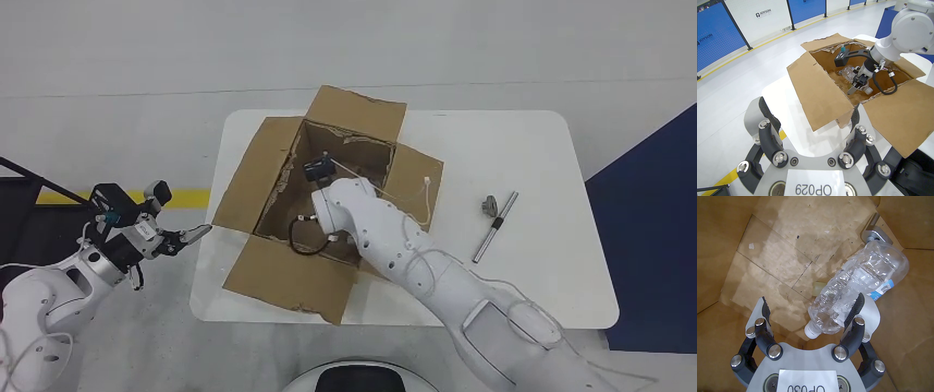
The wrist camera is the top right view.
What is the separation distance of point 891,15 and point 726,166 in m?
2.194

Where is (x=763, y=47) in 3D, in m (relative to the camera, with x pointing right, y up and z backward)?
(-1.224, 1.314, -2.166)

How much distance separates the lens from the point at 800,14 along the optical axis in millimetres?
2502

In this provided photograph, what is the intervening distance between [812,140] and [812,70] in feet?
0.804

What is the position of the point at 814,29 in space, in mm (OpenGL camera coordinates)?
(80, 2045, -2497)

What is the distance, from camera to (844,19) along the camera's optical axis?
2.782m

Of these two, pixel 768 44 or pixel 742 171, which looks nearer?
pixel 742 171

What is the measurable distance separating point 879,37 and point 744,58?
2.536 m

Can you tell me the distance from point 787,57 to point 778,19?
139.8 cm

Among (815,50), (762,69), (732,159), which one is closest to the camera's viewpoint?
(815,50)

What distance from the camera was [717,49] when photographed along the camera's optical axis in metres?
1.816

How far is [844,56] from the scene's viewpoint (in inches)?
11.31

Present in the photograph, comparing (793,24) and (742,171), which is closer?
(742,171)

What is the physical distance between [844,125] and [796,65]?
292 mm

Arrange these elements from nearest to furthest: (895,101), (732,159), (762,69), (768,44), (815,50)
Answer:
(895,101), (815,50), (732,159), (762,69), (768,44)

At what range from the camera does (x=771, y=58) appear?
1.822 metres

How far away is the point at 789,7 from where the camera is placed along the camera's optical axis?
87.46 inches

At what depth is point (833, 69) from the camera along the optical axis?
0.494 m

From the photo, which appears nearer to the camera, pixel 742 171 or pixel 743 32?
pixel 742 171

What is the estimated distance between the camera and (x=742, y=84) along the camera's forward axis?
1462 mm

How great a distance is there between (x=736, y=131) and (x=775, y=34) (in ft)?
8.917

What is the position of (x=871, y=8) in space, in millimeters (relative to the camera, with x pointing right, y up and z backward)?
(2604, 3959, -3454)

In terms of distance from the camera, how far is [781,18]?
2.267 metres
